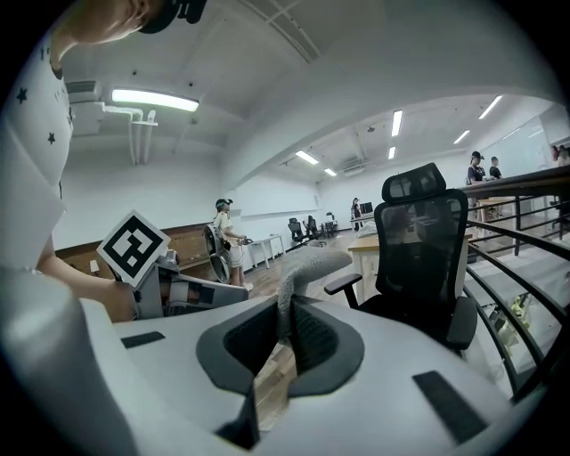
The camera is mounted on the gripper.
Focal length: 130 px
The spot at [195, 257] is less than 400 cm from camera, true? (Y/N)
Y.
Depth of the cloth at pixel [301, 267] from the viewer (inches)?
Close to 4.2 in.
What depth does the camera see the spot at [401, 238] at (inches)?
Estimated at 23.4 in.
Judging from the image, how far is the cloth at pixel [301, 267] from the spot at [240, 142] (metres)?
About 3.126 m.
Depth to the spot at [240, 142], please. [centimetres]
I'd say 242.9 cm.
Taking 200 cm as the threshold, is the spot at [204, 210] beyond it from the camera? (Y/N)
Y.
